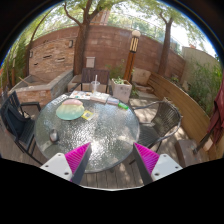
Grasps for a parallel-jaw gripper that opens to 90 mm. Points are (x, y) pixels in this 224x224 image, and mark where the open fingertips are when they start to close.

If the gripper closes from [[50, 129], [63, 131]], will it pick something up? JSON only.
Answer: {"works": false, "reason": "slips"}

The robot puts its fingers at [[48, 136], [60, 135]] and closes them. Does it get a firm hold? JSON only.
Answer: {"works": true}

